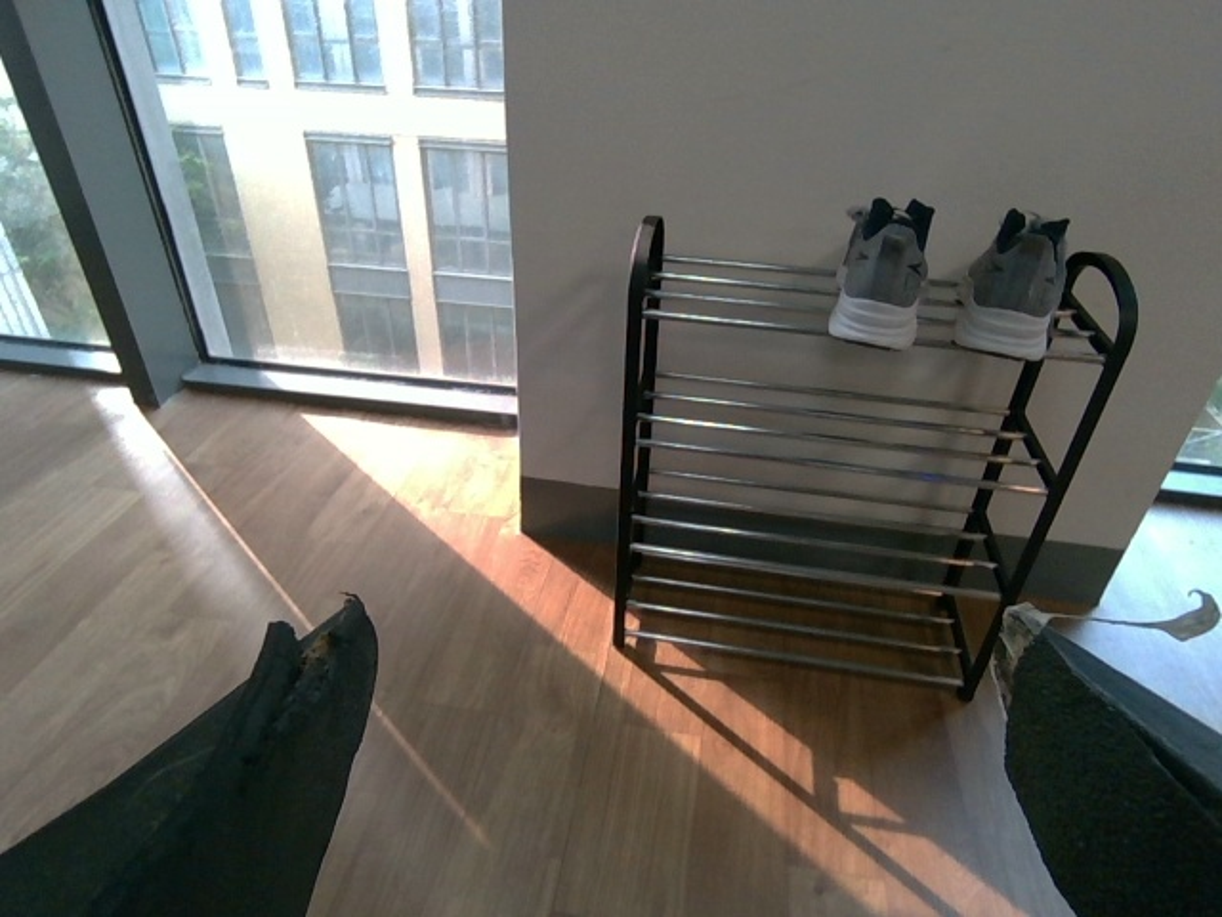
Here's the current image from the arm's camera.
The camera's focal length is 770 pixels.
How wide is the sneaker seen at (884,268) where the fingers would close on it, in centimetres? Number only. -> 7.5
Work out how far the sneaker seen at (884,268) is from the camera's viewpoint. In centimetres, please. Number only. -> 69.5
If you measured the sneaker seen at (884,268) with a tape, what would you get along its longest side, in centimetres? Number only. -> 12.4
